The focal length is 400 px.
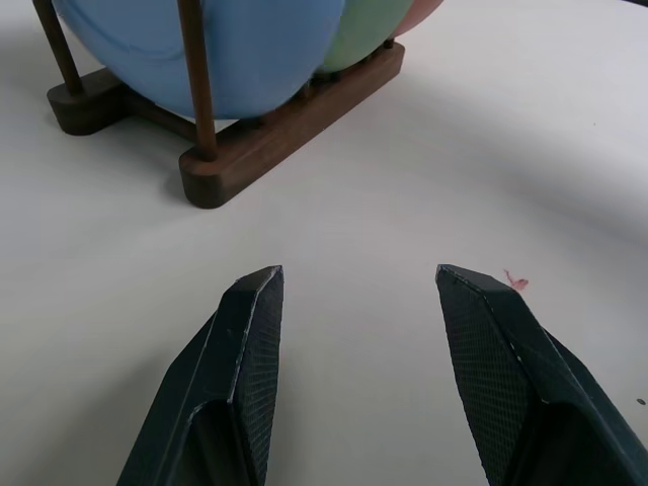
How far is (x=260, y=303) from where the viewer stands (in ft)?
0.262

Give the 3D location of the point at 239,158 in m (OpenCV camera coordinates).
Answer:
(-0.041, -0.042, 0.195)

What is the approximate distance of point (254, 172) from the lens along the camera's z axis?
208 mm

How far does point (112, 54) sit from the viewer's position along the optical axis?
18.2 cm

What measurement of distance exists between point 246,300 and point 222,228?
0.379ft

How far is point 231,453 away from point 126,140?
0.670 feet

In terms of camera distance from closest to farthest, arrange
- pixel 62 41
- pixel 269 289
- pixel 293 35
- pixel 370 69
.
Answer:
pixel 269 289 < pixel 293 35 < pixel 62 41 < pixel 370 69

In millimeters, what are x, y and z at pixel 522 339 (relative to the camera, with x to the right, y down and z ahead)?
(34, 16, 67)

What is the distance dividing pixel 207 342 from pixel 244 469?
2.2cm

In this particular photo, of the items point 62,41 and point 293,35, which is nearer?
point 293,35

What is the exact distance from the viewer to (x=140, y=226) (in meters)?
0.179

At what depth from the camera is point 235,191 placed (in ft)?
0.655

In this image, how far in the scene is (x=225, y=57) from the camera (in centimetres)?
15.3

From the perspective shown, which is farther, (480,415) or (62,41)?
(62,41)

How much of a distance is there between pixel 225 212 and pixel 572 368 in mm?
160

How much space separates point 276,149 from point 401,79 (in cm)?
15.1

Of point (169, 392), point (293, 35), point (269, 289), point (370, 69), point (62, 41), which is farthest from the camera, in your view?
point (370, 69)

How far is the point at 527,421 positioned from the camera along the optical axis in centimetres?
6.1

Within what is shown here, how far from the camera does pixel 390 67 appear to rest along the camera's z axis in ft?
0.978

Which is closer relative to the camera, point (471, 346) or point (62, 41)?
point (471, 346)

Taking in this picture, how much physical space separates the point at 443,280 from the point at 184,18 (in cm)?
12.5

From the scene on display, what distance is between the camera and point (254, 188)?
20.7 cm

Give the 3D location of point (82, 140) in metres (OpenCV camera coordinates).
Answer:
(-0.131, -0.057, 0.214)
